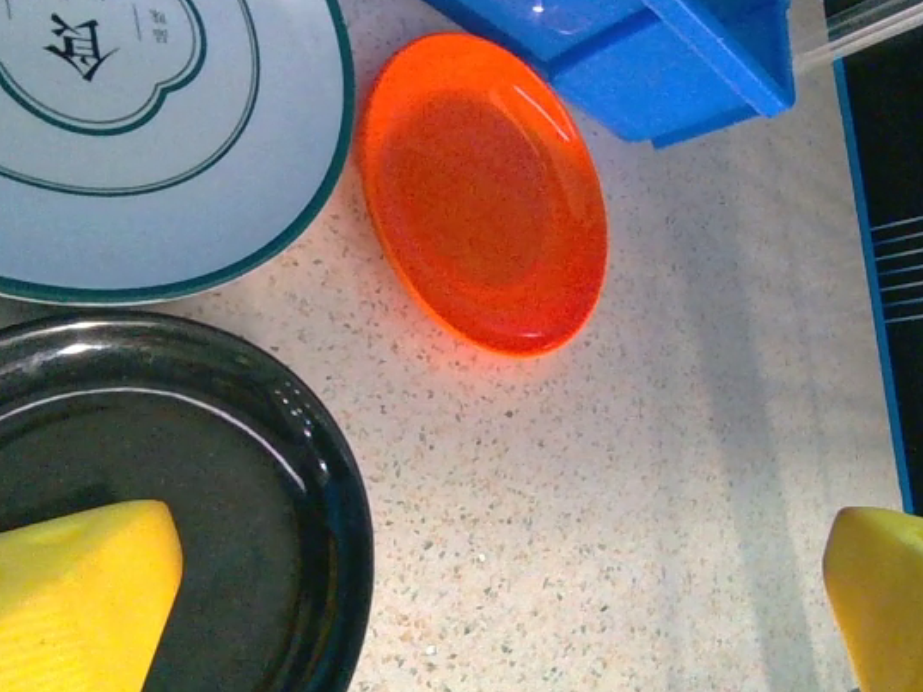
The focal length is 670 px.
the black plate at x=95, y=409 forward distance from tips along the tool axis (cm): 8.0
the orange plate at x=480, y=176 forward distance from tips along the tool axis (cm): 24.0
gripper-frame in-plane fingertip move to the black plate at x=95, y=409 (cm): left by 11.2, down by 3.8
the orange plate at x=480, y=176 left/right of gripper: left
